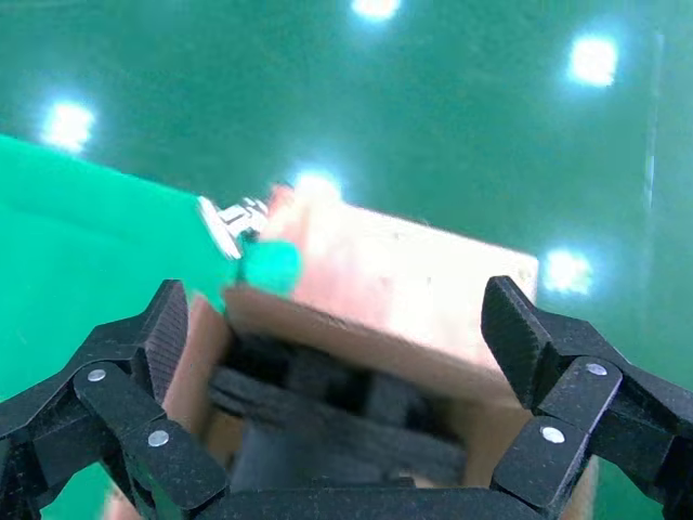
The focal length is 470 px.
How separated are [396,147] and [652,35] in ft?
1.22

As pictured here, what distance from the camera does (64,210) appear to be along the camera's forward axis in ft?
1.52

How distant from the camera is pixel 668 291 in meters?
0.57

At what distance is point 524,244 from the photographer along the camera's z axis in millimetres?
548

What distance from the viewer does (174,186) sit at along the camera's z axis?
0.49 meters

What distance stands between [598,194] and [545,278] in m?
0.12

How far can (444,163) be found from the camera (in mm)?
549

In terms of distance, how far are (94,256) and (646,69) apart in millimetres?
686

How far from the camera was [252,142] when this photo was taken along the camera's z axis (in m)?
0.52

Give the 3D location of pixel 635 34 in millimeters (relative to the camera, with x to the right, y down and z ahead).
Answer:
(359, -282, 621)

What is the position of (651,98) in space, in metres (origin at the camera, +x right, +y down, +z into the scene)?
(0.371, -0.198, 0.609)

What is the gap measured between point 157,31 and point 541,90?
45.5 cm

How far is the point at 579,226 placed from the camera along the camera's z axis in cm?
56.4

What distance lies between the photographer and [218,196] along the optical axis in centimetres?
50.2

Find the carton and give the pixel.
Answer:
(407, 271)
